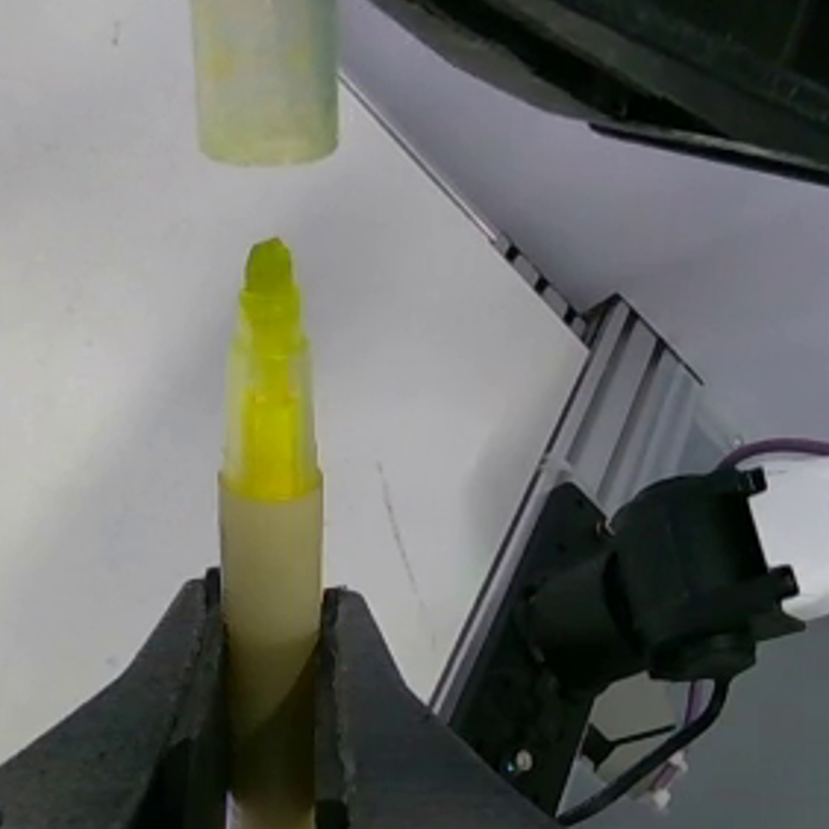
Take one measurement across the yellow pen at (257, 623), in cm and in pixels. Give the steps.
True size: about 1.0 cm
Opposite edges: (224, 623), (318, 623)
Size in the image = 318 - 224 = 94 px
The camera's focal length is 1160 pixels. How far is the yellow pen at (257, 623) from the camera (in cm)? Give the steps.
Depth = focal length * true size / size in the image = 1160 * 1.0 / 94 = 12.3 cm
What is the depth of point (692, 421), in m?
0.797
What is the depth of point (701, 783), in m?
0.658
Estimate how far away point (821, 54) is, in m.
0.120
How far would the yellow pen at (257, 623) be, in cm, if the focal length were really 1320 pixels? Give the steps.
Depth = focal length * true size / size in the image = 1320 * 1.0 / 94 = 14.0 cm
